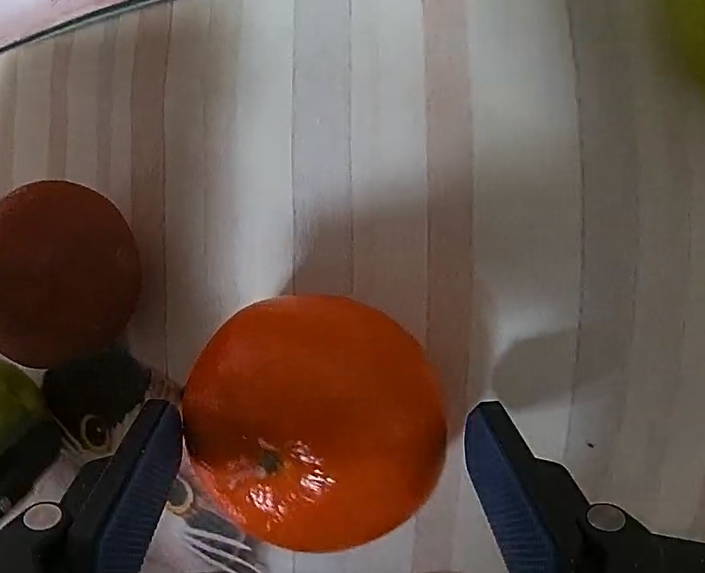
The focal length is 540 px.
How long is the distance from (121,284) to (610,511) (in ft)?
0.44

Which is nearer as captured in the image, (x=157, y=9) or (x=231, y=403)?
(x=231, y=403)

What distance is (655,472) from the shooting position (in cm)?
12.8

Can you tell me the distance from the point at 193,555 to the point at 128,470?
11.5 cm

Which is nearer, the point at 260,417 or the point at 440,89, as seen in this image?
the point at 260,417

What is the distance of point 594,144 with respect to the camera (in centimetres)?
12.6

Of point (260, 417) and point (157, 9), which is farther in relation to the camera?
point (157, 9)

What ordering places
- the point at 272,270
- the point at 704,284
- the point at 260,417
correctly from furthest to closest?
1. the point at 272,270
2. the point at 704,284
3. the point at 260,417

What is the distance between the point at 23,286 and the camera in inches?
4.78

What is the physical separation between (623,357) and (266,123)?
0.391 feet

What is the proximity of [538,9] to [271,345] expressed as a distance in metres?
0.11

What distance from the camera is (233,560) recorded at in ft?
0.56

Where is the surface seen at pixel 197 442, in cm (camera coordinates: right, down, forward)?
(-3.3, 3.3, 10.9)

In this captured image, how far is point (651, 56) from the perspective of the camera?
118mm

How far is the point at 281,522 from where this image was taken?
0.339 feet

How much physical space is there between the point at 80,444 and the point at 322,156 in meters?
0.14

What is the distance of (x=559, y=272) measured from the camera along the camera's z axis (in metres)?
0.13

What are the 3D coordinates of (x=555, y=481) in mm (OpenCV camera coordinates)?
(35, 33, 83)

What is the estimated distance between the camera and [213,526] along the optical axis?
0.559ft

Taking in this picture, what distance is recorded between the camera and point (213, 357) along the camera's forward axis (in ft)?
0.37

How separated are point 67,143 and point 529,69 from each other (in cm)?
15.9

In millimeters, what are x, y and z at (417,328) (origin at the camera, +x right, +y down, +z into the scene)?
(18, 11, 144)

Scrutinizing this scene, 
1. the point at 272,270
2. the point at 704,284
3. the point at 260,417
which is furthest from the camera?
the point at 272,270
